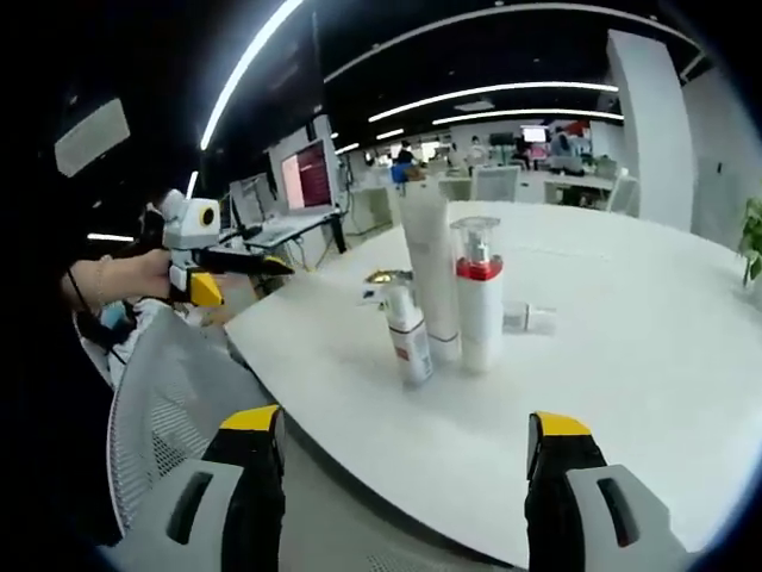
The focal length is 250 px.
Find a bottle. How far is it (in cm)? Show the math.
Location: (403, 315)
Opposite edges: (391, 337), (425, 330)
Size in pixels = √((425 - 391)² + (337 - 330)²) = 35 px
Real size ≈ 3.3 cm
Depth = focal length × real size / size in pixels = 250 × 3.3 / 35 = 23.6 cm
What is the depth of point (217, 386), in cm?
24.7
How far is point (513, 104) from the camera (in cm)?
400.1
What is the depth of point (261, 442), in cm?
7.3
